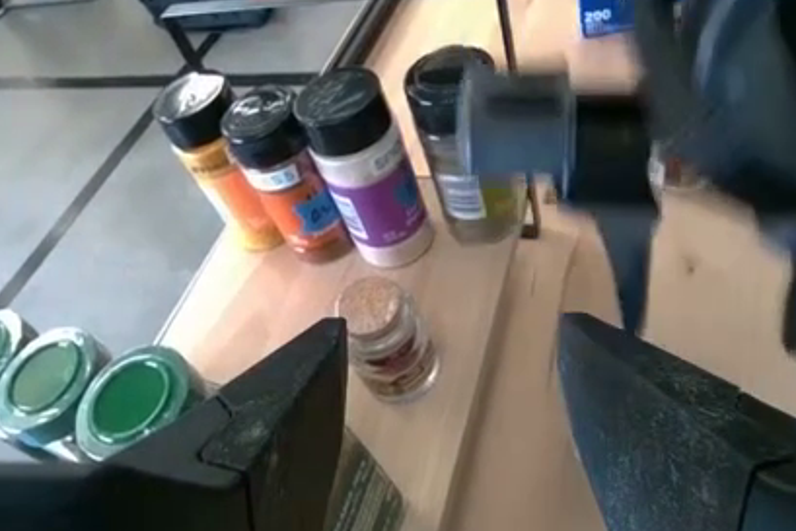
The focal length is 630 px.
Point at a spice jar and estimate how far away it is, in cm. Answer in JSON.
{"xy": [193, 102], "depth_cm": 33.9}
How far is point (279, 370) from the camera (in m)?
0.08
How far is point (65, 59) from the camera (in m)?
2.74
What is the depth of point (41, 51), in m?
2.85
